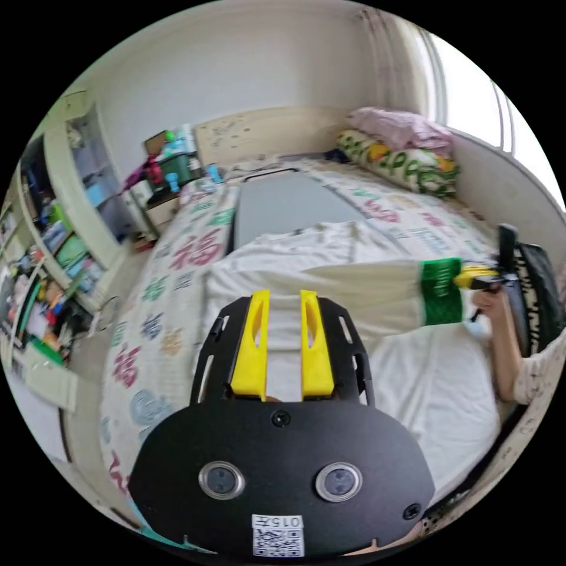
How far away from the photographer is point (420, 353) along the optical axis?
293 millimetres

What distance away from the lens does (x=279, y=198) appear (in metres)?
0.886

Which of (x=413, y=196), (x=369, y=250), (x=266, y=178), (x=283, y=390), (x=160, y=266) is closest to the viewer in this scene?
(x=283, y=390)

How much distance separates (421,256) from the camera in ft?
1.632

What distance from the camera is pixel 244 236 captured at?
0.663m

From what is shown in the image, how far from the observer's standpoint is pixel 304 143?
1701 mm

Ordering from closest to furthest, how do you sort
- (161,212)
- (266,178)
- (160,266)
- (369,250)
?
(369,250)
(160,266)
(266,178)
(161,212)

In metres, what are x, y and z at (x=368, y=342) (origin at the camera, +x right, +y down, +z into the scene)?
(0.181, 0.116, 0.320)

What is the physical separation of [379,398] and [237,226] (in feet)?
2.660

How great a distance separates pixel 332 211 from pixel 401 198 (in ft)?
2.163

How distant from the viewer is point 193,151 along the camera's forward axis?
150.7 centimetres

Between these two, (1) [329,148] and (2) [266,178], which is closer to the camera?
(2) [266,178]

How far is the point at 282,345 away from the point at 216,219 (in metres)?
0.833

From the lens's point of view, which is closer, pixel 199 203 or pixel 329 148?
pixel 199 203

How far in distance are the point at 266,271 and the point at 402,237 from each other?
577 millimetres

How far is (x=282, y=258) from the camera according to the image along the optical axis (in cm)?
53.7

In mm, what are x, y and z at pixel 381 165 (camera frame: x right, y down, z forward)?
(846, -1077, 1060)

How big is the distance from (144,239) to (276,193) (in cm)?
229.9

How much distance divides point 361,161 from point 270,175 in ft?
3.119

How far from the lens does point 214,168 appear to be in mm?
1397

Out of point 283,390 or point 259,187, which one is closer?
point 283,390

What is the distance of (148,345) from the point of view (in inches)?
16.41

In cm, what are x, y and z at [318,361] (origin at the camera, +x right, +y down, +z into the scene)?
(1.6, 3.4, 7.1)
